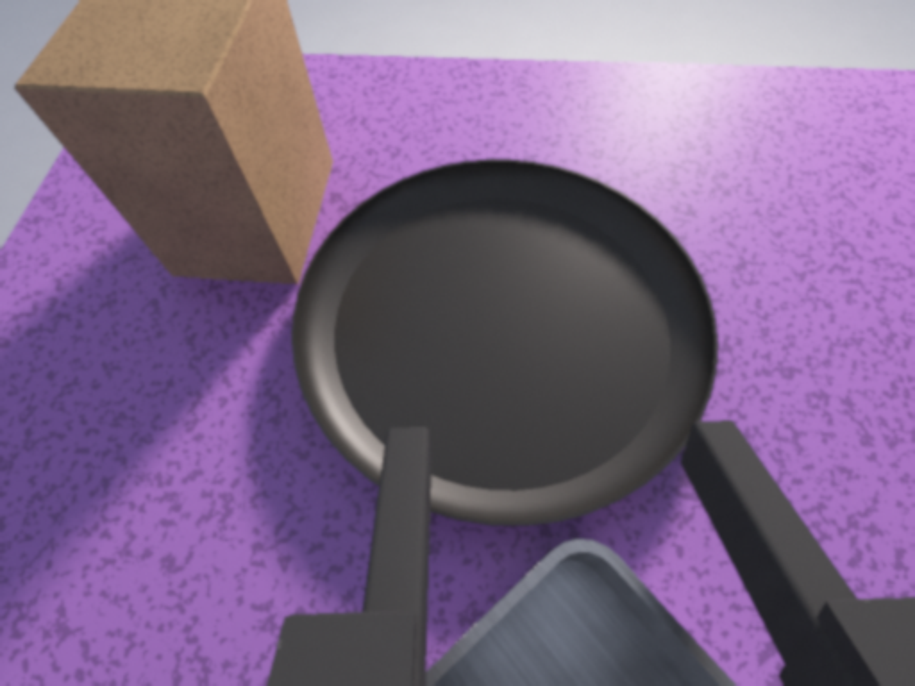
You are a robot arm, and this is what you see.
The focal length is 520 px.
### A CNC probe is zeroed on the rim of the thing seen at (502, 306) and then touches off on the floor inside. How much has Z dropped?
1.1 centimeters

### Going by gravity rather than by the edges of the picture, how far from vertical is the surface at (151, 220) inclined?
0°

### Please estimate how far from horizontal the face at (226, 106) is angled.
90°

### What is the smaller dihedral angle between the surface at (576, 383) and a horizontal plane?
0°

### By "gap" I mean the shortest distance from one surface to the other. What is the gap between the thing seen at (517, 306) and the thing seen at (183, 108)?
0.8 centimeters

